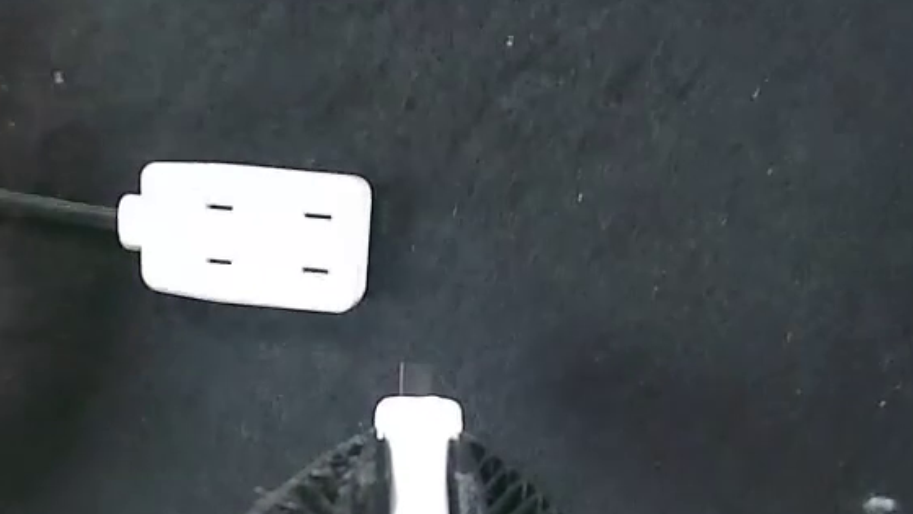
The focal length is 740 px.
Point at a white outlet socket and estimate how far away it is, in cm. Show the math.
Position in the image: (253, 237)
Edge pixels: (118, 225), (366, 245)
Apparent size = √((366 - 118)² + (245 - 225)²) = 249 px
True size ≈ 5.6 cm
Depth = focal length × true size / apparent size = 740 × 5.6 / 249 = 16.6 cm
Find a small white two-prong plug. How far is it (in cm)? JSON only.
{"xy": [416, 506], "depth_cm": 12.6}
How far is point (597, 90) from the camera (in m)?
0.17
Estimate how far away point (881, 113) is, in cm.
17.6
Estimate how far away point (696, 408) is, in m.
0.19
